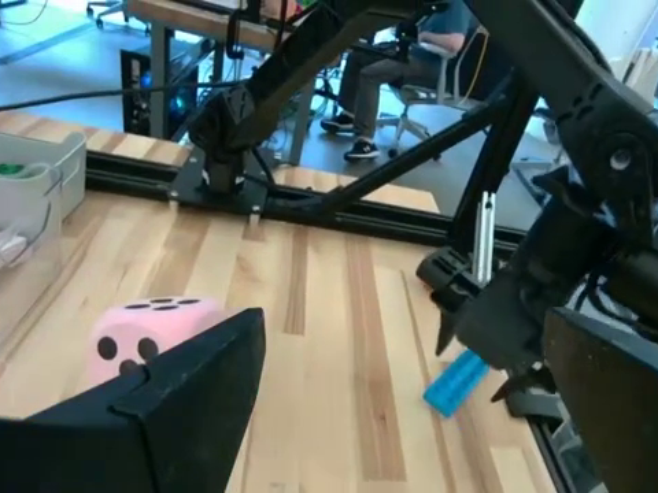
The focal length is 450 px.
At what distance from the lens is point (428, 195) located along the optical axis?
822mm

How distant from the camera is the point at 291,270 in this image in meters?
0.562

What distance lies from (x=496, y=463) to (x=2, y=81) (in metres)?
3.412

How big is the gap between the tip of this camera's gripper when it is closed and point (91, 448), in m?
0.074

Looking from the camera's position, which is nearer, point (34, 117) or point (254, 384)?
point (254, 384)

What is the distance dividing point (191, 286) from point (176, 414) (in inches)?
17.96

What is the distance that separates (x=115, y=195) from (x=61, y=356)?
0.276m

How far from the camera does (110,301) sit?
46.5cm

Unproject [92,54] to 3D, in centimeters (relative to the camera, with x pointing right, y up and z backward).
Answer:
(-177.5, 145.7, -352.9)

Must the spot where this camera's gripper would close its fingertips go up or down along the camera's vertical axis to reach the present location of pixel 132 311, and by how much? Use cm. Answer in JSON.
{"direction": "down", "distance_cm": 2.7}

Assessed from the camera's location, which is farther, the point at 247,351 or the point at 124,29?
the point at 124,29

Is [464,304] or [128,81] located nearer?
[464,304]

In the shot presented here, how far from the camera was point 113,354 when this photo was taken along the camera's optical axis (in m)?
0.325

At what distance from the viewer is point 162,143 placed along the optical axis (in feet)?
2.513

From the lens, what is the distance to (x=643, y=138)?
262 millimetres

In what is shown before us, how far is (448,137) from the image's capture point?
1.908 feet

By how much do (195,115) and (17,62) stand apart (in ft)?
10.753

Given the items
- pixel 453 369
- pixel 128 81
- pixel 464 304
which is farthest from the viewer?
pixel 128 81

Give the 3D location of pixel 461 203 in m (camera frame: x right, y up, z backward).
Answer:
(0.200, 0.065, -0.653)

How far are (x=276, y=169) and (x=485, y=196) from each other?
35.2cm

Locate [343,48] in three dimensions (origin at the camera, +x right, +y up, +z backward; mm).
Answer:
(15, 196, -440)

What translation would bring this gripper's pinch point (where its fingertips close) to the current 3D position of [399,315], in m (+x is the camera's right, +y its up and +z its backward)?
(0.066, -0.064, -0.424)

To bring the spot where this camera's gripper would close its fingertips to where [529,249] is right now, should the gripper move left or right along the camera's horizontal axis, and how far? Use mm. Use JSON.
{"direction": "right", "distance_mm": 136}

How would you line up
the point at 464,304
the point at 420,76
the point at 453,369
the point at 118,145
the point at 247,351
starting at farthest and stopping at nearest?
the point at 420,76, the point at 118,145, the point at 453,369, the point at 464,304, the point at 247,351

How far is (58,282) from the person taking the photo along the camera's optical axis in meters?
0.472

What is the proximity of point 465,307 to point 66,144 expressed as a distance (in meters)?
0.508

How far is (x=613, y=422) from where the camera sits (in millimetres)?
76
